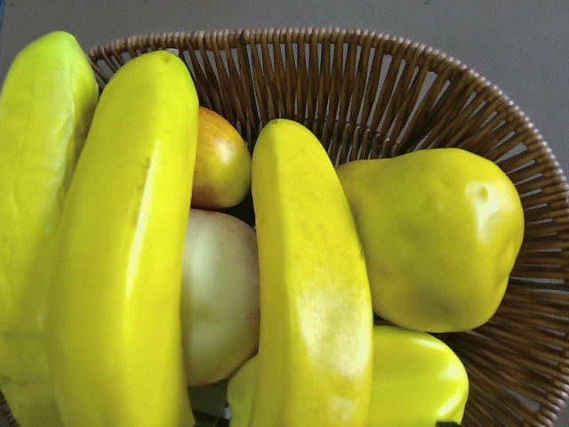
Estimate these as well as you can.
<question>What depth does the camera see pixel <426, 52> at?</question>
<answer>7.3 inches</answer>
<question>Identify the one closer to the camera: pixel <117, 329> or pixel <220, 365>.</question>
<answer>pixel <117, 329></answer>
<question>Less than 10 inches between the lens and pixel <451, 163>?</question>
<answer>yep</answer>
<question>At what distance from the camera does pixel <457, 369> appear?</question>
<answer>6.4 inches</answer>
